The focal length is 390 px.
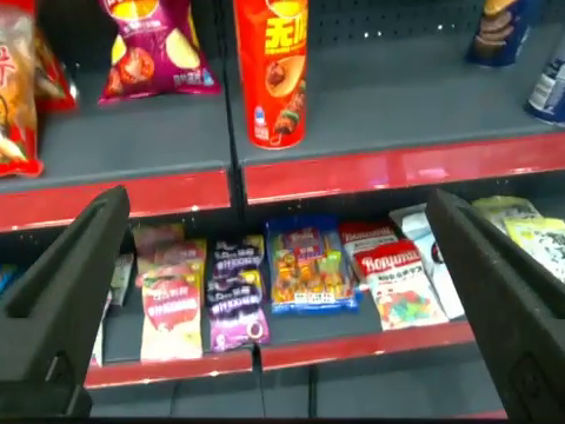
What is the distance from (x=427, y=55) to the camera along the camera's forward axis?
0.585m

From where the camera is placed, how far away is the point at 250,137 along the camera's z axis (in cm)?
42.4

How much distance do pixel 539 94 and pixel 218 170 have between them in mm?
368

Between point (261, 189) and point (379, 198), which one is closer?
point (261, 189)

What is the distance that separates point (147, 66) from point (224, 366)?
50.9 cm

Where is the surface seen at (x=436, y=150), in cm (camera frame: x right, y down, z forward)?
(15.9, -6.4, 41.0)

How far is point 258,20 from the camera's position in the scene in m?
0.333

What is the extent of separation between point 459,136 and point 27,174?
45.8 cm

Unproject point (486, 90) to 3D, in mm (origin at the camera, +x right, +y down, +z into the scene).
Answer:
(254, -151, 497)

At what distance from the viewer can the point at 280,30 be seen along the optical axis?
33.7 centimetres

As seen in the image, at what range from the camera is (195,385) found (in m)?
1.006

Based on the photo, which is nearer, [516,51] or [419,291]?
[516,51]

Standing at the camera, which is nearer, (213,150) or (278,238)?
(213,150)

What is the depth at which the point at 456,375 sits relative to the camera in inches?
41.48

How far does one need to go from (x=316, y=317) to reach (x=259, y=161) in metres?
0.414

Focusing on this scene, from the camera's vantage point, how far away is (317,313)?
72.0cm

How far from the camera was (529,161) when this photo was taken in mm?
434
